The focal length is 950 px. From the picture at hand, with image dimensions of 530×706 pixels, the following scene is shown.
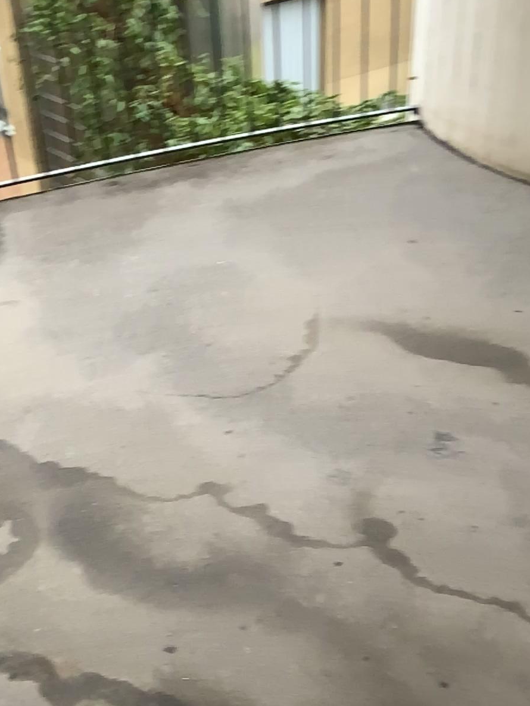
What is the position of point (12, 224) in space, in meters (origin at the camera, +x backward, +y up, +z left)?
(-3.47, 0.47, 0.93)

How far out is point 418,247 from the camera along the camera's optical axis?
318 centimetres

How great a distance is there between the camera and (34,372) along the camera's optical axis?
101 inches

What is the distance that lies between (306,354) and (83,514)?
33.0 inches

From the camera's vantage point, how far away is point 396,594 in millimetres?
1830

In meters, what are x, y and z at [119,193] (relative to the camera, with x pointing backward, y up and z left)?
(-3.72, 0.63, 0.57)

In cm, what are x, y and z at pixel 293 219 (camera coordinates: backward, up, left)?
(-341, 47, -10)

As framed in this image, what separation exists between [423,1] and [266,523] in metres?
2.88

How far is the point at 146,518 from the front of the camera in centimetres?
204

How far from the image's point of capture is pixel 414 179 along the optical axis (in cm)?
368

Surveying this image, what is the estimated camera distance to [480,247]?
3.16 meters

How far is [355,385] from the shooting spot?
2471mm

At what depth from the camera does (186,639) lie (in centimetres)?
174

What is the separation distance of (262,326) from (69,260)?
812mm

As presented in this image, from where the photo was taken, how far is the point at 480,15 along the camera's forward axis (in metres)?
3.61

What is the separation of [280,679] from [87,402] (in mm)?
1020

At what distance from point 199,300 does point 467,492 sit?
3.73 feet
